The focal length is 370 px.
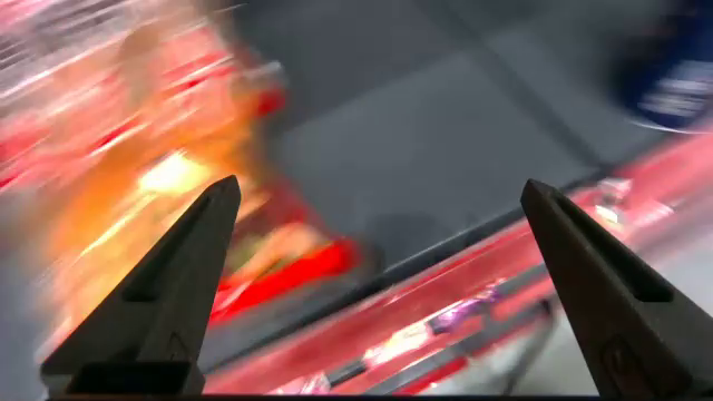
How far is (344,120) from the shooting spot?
0.917 feet

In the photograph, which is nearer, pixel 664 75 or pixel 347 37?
pixel 664 75

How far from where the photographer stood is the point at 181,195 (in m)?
0.184

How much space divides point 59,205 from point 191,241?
162 mm

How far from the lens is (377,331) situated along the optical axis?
23.2cm

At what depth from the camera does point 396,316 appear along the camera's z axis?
23.0 centimetres

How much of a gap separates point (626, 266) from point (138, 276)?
113 millimetres

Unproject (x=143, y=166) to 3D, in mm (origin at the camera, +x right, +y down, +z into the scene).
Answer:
(-108, -21, 186)

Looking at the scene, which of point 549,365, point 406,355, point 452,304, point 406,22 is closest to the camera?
point 452,304

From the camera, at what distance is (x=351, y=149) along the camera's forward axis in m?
0.265

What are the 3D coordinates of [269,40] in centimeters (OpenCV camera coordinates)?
(-8.1, -15.3, 33.7)

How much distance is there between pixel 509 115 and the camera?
259 millimetres

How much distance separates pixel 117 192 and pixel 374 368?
0.497 meters

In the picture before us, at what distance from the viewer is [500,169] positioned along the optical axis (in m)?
0.240

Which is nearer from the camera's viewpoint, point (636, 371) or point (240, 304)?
point (636, 371)

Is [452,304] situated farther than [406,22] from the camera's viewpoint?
No

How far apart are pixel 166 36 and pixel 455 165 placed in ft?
0.604

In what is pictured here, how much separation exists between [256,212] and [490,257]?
0.473ft

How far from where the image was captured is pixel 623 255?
8.9cm

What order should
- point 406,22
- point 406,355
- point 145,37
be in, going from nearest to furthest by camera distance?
point 145,37
point 406,22
point 406,355

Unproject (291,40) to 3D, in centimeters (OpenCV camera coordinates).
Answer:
(-5.9, -15.1, 33.2)

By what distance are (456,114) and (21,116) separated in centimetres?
26.4

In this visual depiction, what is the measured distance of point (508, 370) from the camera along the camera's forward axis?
0.985m
